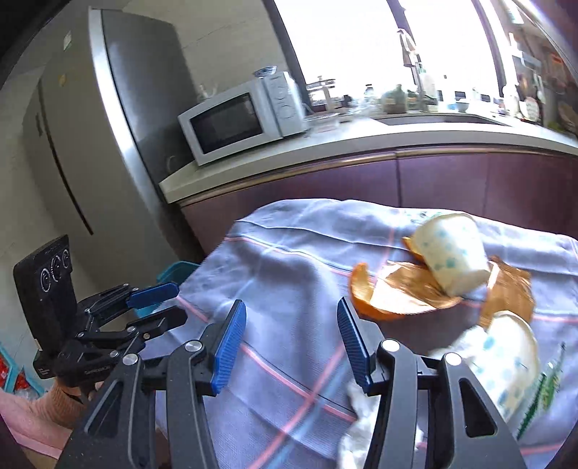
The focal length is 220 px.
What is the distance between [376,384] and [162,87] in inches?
44.76

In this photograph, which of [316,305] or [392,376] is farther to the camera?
[316,305]

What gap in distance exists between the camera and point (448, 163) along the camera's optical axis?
49.1cm

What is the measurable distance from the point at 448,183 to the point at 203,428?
744mm

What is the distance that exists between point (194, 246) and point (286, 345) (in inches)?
29.88

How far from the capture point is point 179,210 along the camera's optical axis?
30.90 inches

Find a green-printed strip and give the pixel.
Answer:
[542,397]

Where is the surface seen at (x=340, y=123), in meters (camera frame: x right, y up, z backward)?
(0.207, 0.521, -0.792)

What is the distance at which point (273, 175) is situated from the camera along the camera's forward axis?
61.1 centimetres

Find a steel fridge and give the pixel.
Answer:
(119, 119)

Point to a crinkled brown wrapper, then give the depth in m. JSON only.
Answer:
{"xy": [408, 290], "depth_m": 0.191}

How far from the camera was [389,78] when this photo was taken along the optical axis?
856 mm

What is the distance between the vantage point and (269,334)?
23.0 cm

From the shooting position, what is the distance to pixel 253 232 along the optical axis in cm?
39.3

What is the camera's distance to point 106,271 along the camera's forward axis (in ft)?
3.03

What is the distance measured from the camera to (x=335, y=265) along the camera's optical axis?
0.29 meters

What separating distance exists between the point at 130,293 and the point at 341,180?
565mm

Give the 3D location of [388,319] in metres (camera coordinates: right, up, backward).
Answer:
(0.094, -0.066, -0.191)

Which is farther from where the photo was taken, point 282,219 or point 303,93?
point 303,93

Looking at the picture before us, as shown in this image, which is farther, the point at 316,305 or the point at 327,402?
the point at 316,305
